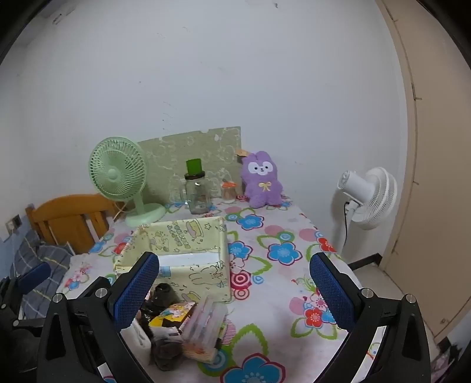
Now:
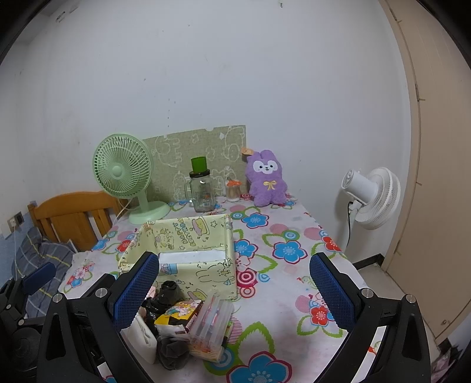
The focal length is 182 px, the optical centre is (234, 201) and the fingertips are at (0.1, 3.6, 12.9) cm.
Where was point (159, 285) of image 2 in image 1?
[153, 287]
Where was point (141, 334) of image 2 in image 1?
[136, 335]
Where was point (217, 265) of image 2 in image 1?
[210, 267]
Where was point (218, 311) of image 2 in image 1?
[211, 313]
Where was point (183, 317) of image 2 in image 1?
[177, 319]
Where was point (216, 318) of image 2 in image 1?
[208, 320]
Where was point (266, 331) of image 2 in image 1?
[259, 333]
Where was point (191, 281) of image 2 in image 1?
[185, 284]
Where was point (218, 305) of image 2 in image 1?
[211, 308]
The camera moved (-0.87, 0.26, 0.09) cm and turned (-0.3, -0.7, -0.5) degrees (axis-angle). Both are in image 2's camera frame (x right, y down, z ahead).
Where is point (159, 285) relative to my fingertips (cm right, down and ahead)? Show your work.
Match in image 1: (153, 287)
Lens distortion: too large to triangulate
Estimated depth: about 27.3 cm
Right of the camera: about -12.9 cm
Down from the camera: about 14.5 cm
From the fingertips = (right, down, depth) - fingertips = (-12.9, 14.5, 27.3) - (0.1, 3.6, 12.9) = (-13.0, 10.9, 14.4) cm
If I closed now, would that point be between the fingertips? no
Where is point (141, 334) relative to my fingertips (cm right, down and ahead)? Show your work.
Match in image 1: (136, 335)
Lens distortion: too large to triangulate
Estimated depth: about 16.1 cm
Right of the camera: about -11.6 cm
Down from the camera: about 16.7 cm
From the fingertips = (right, down, depth) - fingertips = (-11.6, 16.7, 16.1) - (0.1, 3.6, 12.9) = (-11.7, 13.1, 3.2) cm
If I closed now, would that point be between the fingertips? no
